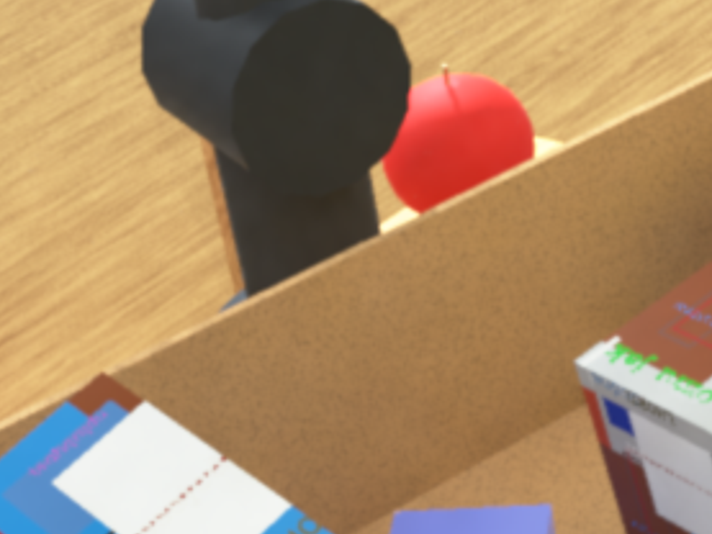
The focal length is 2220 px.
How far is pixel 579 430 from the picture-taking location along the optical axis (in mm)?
919

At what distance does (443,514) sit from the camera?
2.576 ft

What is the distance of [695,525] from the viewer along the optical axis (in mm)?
687

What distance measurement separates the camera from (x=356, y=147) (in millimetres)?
900

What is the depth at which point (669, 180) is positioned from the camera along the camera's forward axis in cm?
92.3
